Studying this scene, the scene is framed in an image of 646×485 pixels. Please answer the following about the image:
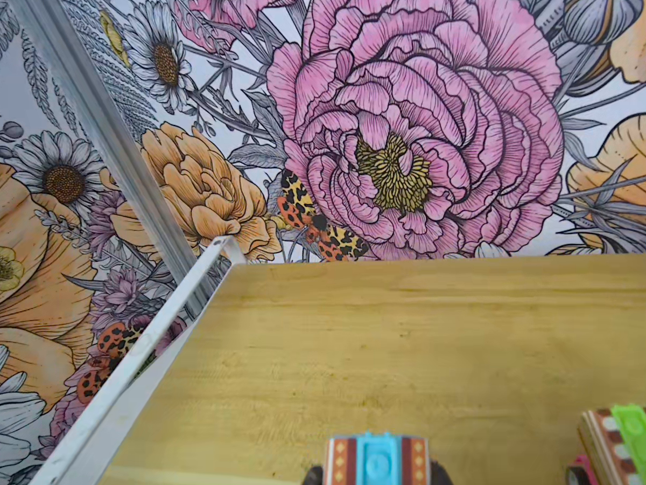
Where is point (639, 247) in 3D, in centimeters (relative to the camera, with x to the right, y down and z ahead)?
(30.9, 0.4, 31.2)

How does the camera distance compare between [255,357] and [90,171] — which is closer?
[255,357]

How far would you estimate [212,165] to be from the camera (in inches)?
23.78

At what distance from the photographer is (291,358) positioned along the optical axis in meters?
0.20

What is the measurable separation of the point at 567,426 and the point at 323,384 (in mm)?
110

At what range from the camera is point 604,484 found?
93 mm

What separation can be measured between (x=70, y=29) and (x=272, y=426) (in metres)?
0.64

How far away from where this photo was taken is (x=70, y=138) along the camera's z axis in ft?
2.08

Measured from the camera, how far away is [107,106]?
64.3cm

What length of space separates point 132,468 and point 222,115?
44.6 centimetres

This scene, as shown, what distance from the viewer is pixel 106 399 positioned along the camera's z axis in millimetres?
172

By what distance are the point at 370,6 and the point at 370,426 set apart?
0.34 meters

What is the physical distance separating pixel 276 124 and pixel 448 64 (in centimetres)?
23.2

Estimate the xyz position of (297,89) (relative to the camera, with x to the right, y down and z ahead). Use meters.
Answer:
(-0.025, -0.163, 0.445)

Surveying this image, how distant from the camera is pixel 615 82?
0.27 metres

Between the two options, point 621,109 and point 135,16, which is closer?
point 621,109

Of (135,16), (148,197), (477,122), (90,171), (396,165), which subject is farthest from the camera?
(148,197)

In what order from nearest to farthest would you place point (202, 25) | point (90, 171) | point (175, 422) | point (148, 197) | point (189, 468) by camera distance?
1. point (189, 468)
2. point (175, 422)
3. point (202, 25)
4. point (90, 171)
5. point (148, 197)

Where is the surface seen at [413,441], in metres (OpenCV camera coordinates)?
(0.022, 0.045, 0.082)

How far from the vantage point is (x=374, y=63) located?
0.38 meters

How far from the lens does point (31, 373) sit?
620 millimetres

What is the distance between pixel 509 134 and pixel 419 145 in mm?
93

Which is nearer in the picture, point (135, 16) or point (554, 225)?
point (554, 225)
